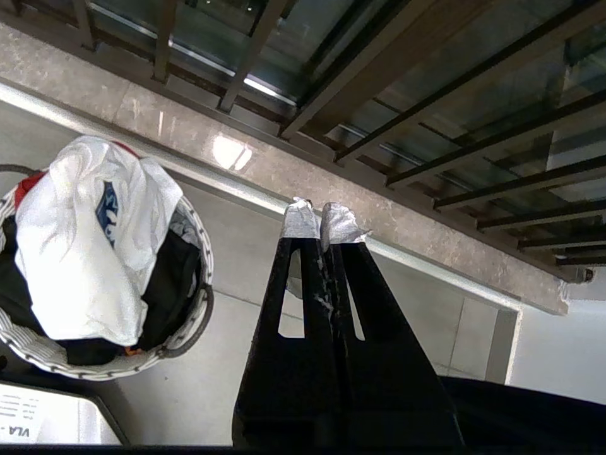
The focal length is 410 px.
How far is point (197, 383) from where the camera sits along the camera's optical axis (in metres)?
1.08

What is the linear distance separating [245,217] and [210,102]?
1.307 feet

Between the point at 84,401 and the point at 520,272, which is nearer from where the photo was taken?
the point at 84,401

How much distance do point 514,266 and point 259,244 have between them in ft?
2.25

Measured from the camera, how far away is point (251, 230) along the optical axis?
44.96 inches

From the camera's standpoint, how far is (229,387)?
111.0cm

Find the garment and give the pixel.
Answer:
(86,240)

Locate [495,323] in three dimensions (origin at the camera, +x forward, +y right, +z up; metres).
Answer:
(1.420, 0.658, -0.330)

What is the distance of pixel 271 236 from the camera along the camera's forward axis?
3.790 feet

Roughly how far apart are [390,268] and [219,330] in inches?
22.10

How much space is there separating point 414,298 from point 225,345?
0.62 meters

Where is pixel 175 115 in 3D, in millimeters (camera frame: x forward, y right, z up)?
(818, -260, 228)

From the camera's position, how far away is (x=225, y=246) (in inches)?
44.12

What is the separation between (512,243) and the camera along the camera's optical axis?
41.24 inches

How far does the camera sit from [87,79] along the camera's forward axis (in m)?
0.77

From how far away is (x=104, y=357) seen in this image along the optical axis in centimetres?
69.5
